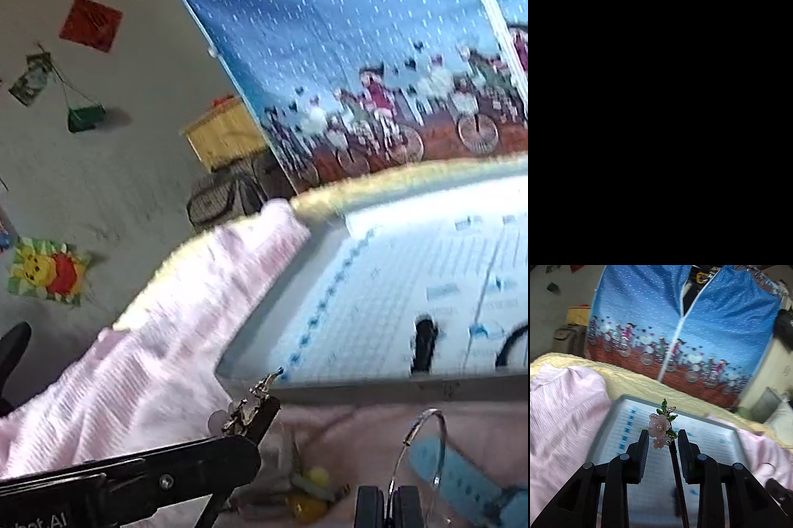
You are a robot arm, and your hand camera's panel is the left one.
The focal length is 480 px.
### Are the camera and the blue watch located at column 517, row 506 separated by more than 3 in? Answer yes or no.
yes

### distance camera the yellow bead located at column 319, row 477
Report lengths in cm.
Somewhere near 23.0 cm.

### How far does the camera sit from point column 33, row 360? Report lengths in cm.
I'd estimate 196.3 cm.

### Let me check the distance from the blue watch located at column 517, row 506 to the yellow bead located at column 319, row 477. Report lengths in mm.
They're about 120 mm apart.

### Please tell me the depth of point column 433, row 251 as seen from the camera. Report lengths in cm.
About 38.5 cm from the camera.

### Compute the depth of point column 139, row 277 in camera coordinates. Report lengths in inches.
Approximately 93.7 in.

